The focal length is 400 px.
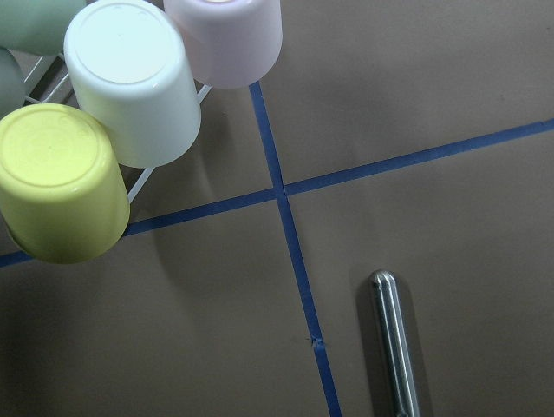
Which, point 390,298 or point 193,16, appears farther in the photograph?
point 390,298

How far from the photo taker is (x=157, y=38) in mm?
200

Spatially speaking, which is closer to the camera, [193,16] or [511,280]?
[193,16]

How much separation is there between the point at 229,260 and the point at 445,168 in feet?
0.66

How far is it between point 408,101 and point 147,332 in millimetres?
299

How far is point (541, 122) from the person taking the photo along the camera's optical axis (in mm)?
344

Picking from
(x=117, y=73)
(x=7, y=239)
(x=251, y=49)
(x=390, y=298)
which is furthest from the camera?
(x=7, y=239)

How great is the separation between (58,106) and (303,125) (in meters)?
0.19

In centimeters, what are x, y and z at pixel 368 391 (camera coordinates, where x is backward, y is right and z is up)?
(-34.5, 7.8, -15.7)

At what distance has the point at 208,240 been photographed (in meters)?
0.35

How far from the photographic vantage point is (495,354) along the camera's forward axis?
0.34 m

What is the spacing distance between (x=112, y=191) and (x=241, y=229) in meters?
0.14

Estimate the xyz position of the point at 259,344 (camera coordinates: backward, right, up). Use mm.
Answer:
(-347, -15, -117)

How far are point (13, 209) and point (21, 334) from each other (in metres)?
0.20

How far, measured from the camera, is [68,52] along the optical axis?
194mm

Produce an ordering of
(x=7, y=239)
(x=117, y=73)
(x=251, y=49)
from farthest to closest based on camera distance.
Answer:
1. (x=7, y=239)
2. (x=251, y=49)
3. (x=117, y=73)

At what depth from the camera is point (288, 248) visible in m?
0.35

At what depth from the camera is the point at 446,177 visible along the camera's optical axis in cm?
34.5

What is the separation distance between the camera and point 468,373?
344 millimetres

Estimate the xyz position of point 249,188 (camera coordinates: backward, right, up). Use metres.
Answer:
(-0.347, -0.024, 0.018)

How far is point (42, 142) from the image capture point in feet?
0.66

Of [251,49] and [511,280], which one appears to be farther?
[511,280]

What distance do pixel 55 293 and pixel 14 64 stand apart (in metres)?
0.19
